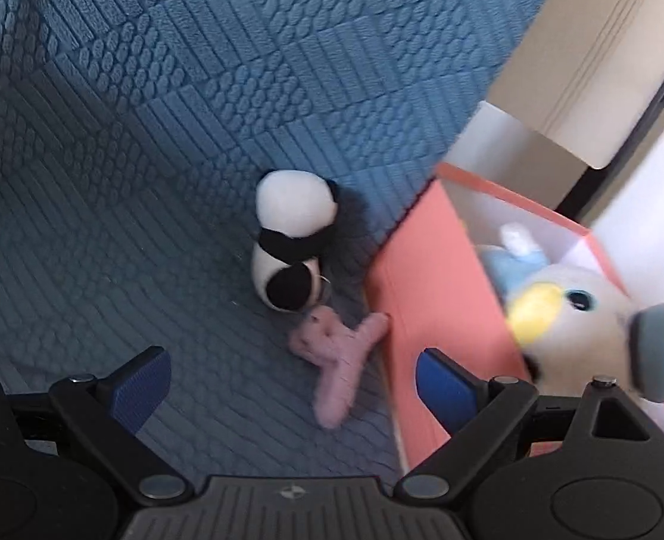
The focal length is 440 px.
estimated depth of the point at (332, 5) = 24.9 centimetres
point-to-point distance the point at (529, 411)–the point at (315, 92) = 26.2 centimetres
the point at (296, 30) distance from viewpoint = 25.9 centimetres
the point at (595, 78) distance from viewpoint = 40.0 centimetres
closer one (the point at (315, 92), the point at (529, 411)) = the point at (529, 411)
the point at (568, 282) depth estimate = 26.7 centimetres
range the point at (502, 348) to the point at (595, 78) = 34.4 centimetres
camera-to-point at (502, 348) distance = 27.0 centimetres
